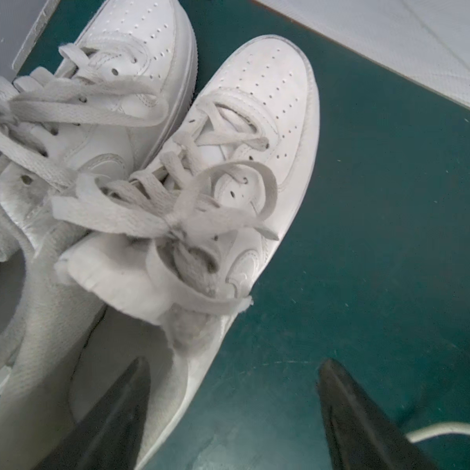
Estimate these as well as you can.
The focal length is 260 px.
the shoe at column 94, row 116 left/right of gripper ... Left.
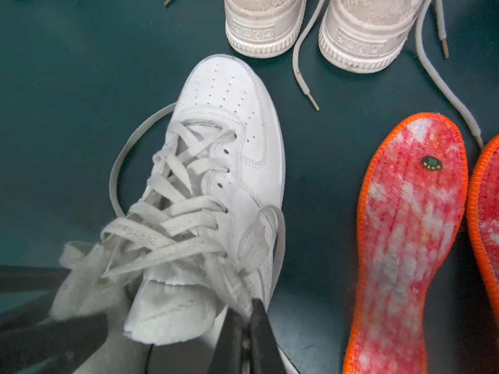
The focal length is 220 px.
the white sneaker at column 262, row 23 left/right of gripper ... Right.
